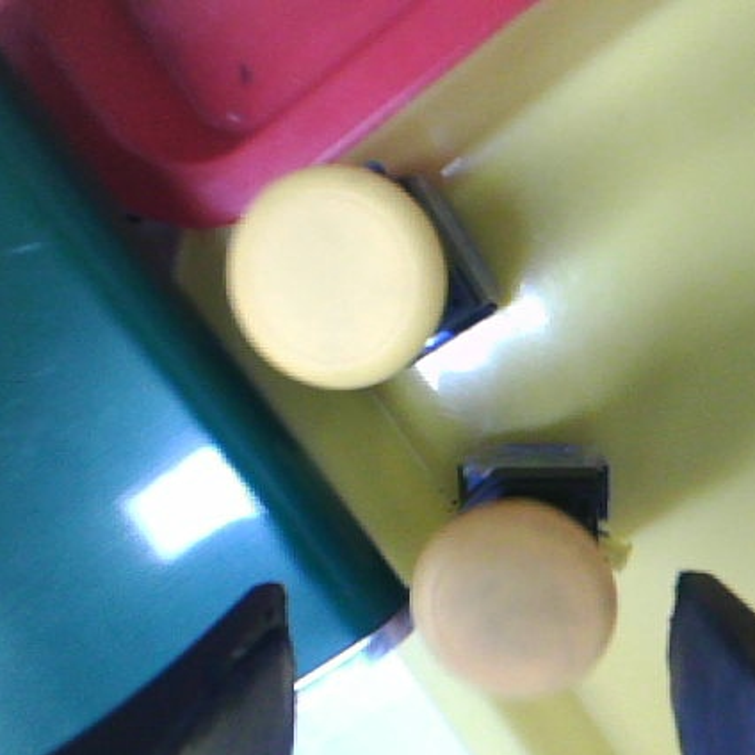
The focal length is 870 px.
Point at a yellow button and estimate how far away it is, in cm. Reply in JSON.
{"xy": [337, 267], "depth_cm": 15.3}
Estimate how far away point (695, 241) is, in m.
0.22
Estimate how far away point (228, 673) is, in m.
0.09
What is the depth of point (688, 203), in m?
0.22
